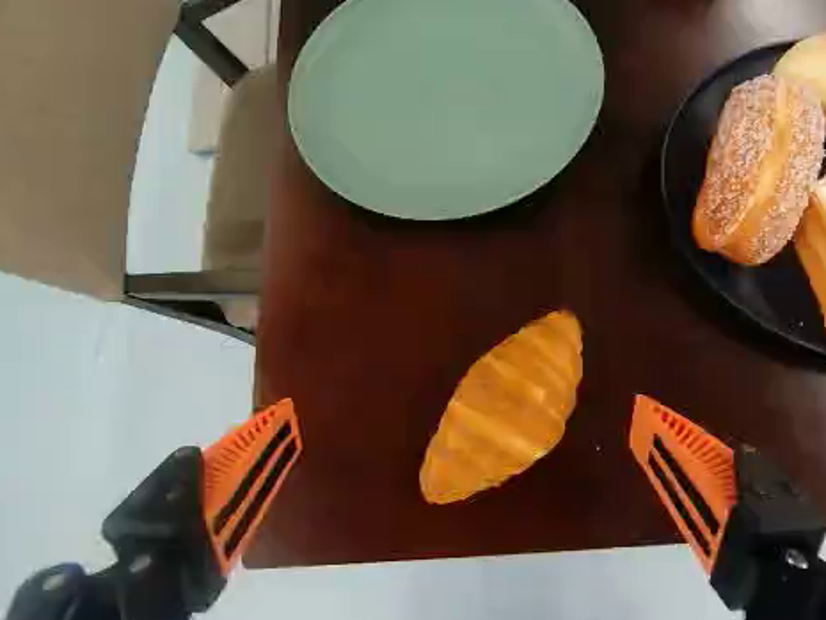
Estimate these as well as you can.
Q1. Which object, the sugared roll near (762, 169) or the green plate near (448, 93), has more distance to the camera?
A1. the green plate

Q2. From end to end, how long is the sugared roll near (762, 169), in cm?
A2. 13.0 cm

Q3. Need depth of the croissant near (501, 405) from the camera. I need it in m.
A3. 0.243 m

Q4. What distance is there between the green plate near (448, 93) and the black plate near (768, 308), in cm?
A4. 29.3 cm

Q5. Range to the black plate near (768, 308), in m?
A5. 0.286 m

